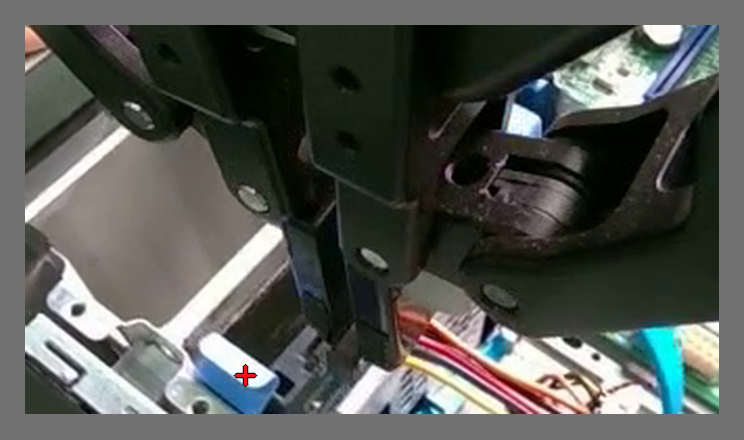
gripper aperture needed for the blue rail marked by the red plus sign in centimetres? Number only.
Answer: 1.1
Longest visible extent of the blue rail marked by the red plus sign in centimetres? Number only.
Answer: 1.8
